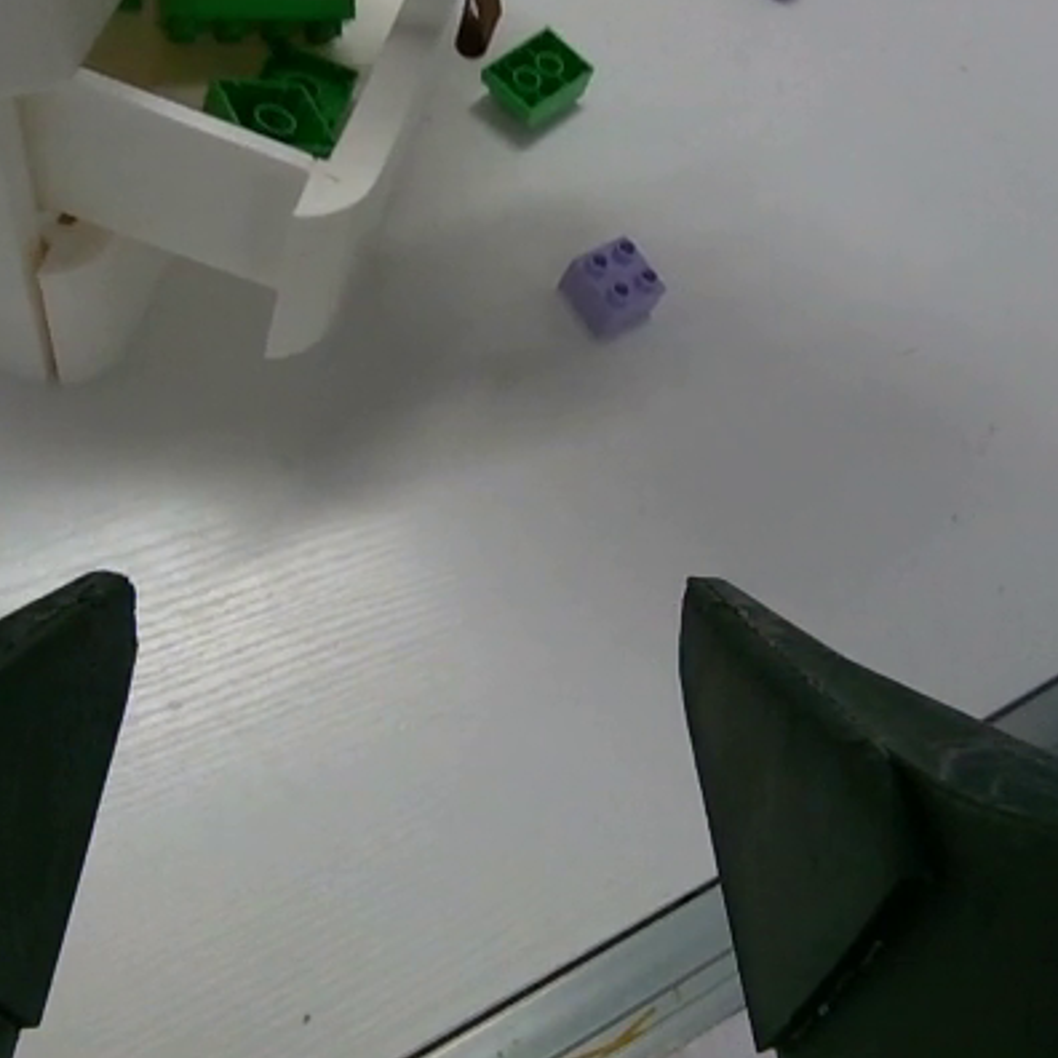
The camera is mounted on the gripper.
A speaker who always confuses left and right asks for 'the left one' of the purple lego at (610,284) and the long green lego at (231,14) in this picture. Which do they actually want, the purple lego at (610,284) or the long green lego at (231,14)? The purple lego
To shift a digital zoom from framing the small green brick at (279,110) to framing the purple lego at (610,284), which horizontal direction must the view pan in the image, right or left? Right
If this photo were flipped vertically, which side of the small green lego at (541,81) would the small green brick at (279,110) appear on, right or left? Left
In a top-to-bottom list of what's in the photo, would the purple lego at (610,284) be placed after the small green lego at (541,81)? Yes
